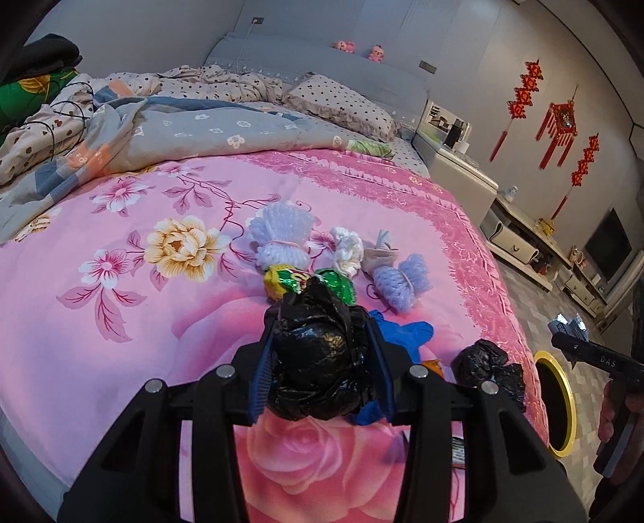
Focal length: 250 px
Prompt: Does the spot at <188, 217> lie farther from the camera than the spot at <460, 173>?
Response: No.

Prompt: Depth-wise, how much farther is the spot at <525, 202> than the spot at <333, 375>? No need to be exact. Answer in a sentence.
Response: Relative to the spot at <333, 375>, the spot at <525, 202> is further back by 198 cm.

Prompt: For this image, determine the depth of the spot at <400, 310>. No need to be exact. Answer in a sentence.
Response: The spot at <400, 310> appears at a camera distance of 27 cm.

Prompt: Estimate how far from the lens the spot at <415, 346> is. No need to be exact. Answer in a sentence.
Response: In camera coordinates, the spot at <415, 346> has a depth of 21 cm.

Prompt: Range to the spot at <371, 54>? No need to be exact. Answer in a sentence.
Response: The camera depth at the spot at <371, 54> is 159 cm.

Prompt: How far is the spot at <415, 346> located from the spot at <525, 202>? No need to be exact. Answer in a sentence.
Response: The 3D distance between the spot at <415, 346> and the spot at <525, 202> comes to 300 cm.

